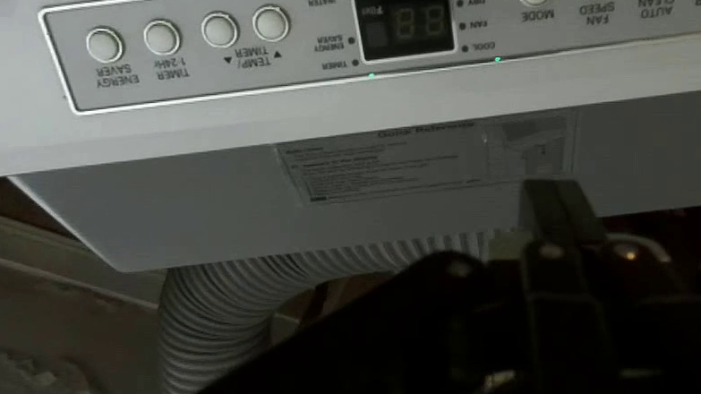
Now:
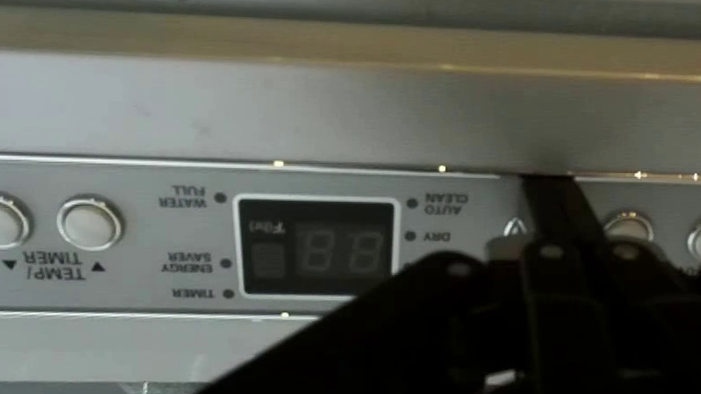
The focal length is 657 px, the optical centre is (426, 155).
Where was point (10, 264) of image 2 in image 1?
[228, 60]
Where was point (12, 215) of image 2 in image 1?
[228, 24]
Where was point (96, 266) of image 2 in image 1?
[276, 54]
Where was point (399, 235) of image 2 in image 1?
[453, 3]
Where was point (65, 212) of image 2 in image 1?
[257, 18]
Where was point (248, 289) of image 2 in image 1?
[366, 58]
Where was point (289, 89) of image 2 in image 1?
out of view
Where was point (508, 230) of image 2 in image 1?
out of view
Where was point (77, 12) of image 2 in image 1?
out of view
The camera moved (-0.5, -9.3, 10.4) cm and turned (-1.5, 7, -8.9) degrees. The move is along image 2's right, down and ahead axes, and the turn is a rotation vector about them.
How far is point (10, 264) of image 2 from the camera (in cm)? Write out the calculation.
Same point in image 1: (228, 60)
Lens distortion: small
With the camera's turn undone = (228, 60) rotated by (1.5, -7, 8.9) degrees = (155, 0)
Shift in y = 0 - 264 = -264 px
Pixels from centre = 0 - 155 = -155 px
Depth = (focal length × move down - pixels from centre × move ahead) / shift = (657 × (-9.3) - (-155) × 10.4) / (-264) = (-6110.1 - (-1612)) / (-264) = -4498.1 / (-264) = 17.0 cm
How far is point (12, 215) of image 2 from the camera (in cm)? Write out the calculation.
Same point in image 1: (228, 24)
Lens distortion: small
With the camera's turn undone = (228, 24) rotated by (1.5, -7, 8.9) degrees = (161, -37)
Shift in y = -37 - 215 = -252 px
Pixels from centre = -37 - 155 = -192 px
Depth = (focal length × move down - pixels from centre × move ahead) / shift = (657 × (-9.3) - (-192) × 10.4) / (-252) = (-6110.1 - (-1996.8)) / (-252) = -4113.3 / (-252) = 16.3 cm
